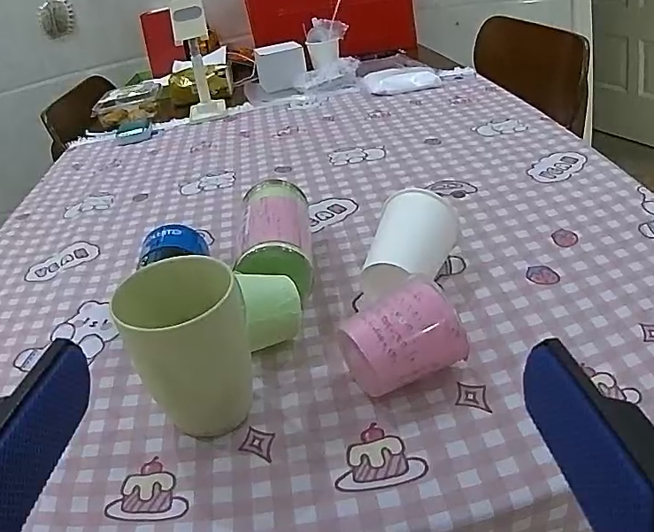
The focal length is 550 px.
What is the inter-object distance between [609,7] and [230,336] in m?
2.570

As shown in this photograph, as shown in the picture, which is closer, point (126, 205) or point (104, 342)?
point (104, 342)

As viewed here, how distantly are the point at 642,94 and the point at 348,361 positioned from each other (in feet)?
8.135

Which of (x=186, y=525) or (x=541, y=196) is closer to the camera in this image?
(x=186, y=525)

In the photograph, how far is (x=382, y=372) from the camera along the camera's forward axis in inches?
13.31

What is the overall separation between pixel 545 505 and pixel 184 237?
358 millimetres

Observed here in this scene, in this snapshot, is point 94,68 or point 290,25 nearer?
point 290,25

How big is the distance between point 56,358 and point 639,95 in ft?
8.899

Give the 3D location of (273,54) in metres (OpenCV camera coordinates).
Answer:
(-0.109, -0.436, 1.068)

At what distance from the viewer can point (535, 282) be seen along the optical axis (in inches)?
17.45

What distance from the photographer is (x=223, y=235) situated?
59.2 cm

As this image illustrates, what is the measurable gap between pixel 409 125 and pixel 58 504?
69.4cm

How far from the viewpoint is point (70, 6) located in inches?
50.83

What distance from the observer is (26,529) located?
0.284 metres

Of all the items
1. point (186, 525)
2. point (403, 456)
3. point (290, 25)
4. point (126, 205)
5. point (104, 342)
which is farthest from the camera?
point (290, 25)

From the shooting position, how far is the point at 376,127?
81.9 cm

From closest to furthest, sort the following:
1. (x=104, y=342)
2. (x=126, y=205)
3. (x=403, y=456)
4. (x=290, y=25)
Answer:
(x=403, y=456) < (x=104, y=342) < (x=126, y=205) < (x=290, y=25)

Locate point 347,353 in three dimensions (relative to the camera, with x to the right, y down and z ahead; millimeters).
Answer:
(14, 60, 371)

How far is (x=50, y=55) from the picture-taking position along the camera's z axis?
1.353 meters

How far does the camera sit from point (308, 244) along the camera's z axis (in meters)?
0.458

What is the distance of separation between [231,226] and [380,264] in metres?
0.246

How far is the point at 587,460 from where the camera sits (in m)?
0.091

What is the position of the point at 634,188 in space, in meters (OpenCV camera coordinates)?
(0.347, -0.077, 0.543)
